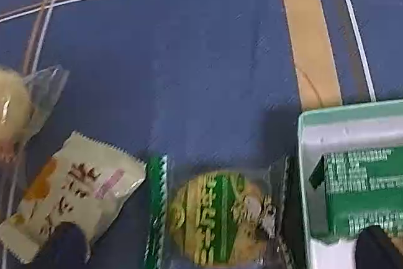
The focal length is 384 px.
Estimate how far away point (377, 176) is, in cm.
17.1
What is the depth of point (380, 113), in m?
0.190
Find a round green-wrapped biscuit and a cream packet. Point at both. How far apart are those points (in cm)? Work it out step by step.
Round green-wrapped biscuit: at (220, 220), depth: about 18.2 cm
Cream packet: at (73, 194), depth: about 20.0 cm
Gap in the image plane: about 8.2 cm
Depth gap = 20.0 - 18.2 = 1.8 cm
Straight-line distance = sqrt(gap in the image plane^2 + depth gap^2) = sqrt(8.2^2 + 1.8^2) = 8.4 cm
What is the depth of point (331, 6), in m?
0.257
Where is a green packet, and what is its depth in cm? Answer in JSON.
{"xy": [386, 189], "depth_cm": 16.7}
